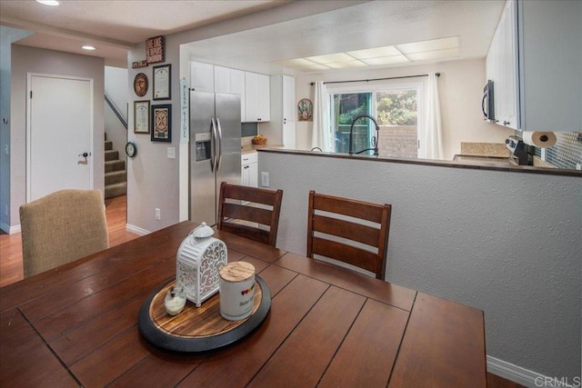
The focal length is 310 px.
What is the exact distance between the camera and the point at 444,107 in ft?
14.7

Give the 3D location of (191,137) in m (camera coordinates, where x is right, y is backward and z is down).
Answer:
(-1.13, -3.54, -0.64)

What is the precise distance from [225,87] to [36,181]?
2779 mm

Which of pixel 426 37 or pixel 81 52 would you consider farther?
pixel 81 52

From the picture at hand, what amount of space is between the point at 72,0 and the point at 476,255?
332 cm

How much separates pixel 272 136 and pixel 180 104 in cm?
246

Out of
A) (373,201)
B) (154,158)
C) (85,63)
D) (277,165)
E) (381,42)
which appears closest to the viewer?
(373,201)

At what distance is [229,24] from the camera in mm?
2779

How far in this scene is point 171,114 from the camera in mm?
3424

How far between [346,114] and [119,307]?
16.4ft

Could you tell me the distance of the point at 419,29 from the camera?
8.73 feet

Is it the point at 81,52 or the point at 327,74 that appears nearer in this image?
the point at 81,52

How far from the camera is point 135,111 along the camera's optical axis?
3742 mm

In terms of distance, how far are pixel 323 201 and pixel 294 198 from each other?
33.5 inches

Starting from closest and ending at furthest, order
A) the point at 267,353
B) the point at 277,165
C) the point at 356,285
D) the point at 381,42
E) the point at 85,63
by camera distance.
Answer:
the point at 267,353, the point at 356,285, the point at 277,165, the point at 381,42, the point at 85,63

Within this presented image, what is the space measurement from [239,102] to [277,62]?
0.77m

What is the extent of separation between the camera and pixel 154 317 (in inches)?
38.4

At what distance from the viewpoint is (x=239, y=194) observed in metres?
1.86

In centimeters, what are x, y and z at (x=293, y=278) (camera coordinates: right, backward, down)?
(1, -126, 34)

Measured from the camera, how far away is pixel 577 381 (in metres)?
1.56

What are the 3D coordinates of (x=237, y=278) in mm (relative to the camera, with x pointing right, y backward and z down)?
(-160, -938, 254)

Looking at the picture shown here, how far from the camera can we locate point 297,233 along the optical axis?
8.00 feet
